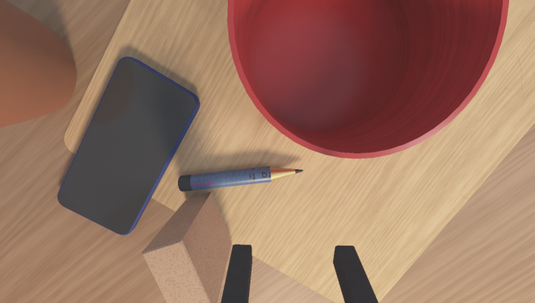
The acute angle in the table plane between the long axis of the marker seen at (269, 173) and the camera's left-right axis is 6°.
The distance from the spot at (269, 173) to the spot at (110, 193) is 14 centimetres.
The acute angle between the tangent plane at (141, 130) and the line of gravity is 90°.
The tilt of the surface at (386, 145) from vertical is 0°.
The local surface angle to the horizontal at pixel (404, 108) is 88°.
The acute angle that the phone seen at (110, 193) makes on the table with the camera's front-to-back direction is 35°.
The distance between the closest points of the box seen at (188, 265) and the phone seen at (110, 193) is 3 centimetres.
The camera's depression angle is 79°.
